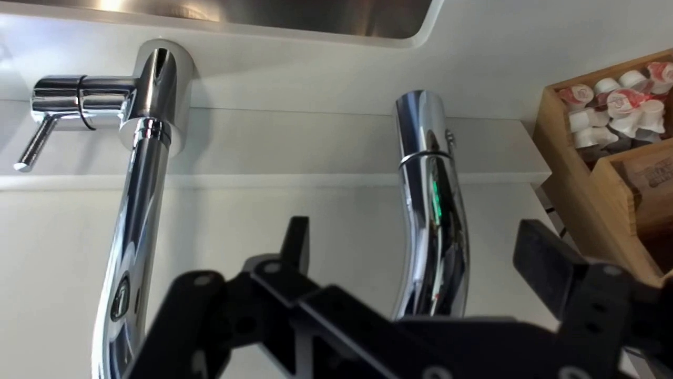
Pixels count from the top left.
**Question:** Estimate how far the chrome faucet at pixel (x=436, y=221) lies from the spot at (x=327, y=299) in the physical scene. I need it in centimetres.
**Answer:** 9.5 centimeters

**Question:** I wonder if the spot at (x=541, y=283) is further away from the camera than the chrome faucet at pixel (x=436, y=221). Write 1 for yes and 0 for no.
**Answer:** 0

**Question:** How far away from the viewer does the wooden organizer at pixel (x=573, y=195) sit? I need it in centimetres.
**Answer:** 54.4 centimeters

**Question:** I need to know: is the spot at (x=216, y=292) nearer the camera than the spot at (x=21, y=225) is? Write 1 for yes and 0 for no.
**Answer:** 1

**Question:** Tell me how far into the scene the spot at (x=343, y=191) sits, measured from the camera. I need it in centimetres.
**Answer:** 45.4 centimeters

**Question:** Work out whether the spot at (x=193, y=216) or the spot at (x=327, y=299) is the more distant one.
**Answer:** the spot at (x=193, y=216)

